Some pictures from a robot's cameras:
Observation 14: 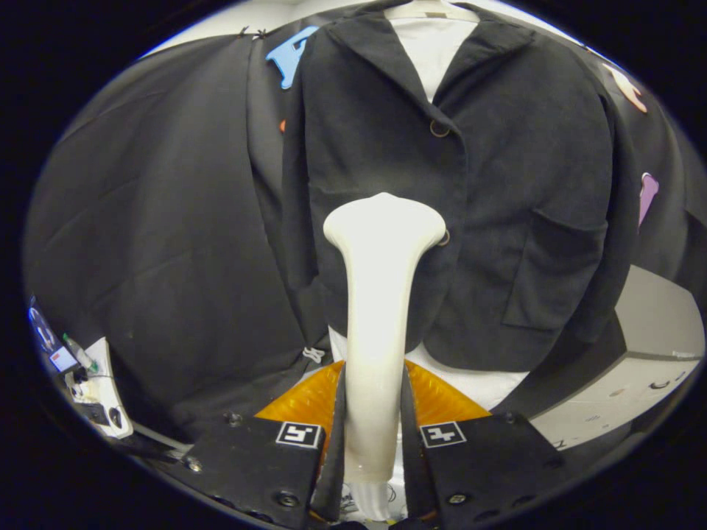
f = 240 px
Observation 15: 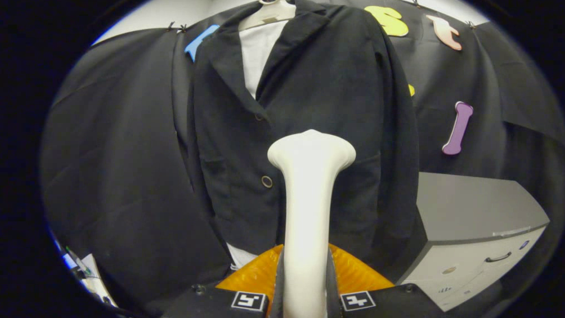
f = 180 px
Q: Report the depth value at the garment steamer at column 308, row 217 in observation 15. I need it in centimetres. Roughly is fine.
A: Maybe 12 cm.
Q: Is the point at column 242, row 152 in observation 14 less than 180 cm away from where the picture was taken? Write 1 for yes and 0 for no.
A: 1
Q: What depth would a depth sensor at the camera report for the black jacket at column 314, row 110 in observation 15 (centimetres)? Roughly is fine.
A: It's 26 cm away.
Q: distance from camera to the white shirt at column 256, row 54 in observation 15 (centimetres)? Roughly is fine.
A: It's 29 cm away.
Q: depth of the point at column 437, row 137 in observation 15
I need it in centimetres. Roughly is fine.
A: The depth is 54 cm.
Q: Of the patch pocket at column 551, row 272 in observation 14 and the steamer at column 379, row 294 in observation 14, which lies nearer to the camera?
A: It looks like the steamer is nearer.
